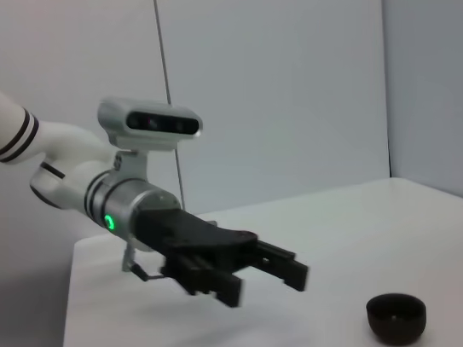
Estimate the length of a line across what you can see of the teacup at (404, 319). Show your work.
True span ≈ 4.8 cm
Endpoints: (367, 319), (425, 319)
Span in pixels = 425 − 367 = 58 px
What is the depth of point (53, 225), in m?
0.799
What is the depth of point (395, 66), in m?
0.925
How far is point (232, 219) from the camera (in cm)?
83.4
